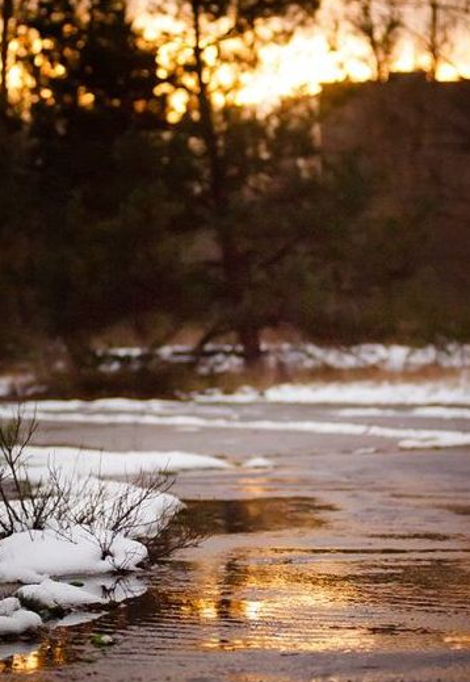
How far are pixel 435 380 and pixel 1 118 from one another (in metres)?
13.9

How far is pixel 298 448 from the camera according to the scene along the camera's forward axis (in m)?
21.2

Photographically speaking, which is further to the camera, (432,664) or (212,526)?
(212,526)

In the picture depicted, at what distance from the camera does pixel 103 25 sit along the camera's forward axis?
36997 mm

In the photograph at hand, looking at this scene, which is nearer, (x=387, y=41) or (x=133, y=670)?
(x=133, y=670)

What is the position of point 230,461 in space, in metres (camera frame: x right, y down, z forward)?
(-0.06, 1.59, 19.42)

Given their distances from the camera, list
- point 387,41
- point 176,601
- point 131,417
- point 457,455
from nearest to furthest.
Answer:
point 176,601 → point 457,455 → point 131,417 → point 387,41

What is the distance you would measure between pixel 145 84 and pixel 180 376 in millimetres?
7569

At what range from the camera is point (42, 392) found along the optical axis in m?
36.4

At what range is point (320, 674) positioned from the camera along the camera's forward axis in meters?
6.95

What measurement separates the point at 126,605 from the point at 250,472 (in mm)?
9137

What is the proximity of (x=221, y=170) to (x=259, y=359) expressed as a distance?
16.3 ft

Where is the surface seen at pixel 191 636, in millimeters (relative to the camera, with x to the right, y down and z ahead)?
(-238, 1595, 7962)

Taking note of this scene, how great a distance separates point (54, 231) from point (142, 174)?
264 centimetres

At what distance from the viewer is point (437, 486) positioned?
52.4ft

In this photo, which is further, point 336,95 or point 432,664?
point 336,95

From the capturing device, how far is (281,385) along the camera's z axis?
36389 millimetres

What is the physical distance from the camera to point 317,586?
9.54 meters

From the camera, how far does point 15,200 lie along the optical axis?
3630cm

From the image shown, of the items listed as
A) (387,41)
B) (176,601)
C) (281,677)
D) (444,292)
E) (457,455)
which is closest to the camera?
(281,677)

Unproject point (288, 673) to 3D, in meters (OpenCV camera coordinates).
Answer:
(0.25, 1.58, 7.01)

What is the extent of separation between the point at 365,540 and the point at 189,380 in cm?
2507

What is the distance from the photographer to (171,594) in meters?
9.35
